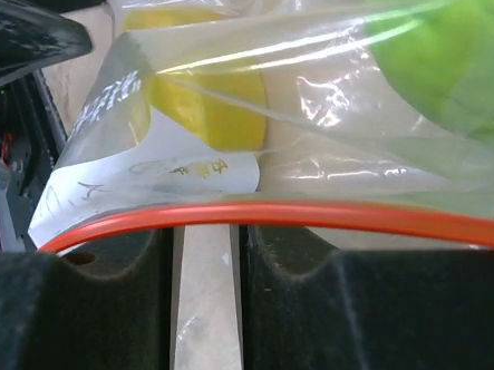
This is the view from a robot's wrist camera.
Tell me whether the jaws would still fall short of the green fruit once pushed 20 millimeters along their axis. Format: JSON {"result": false}
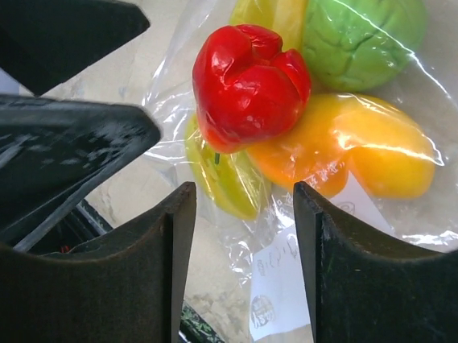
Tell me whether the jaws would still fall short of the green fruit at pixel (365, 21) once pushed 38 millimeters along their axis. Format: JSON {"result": true}
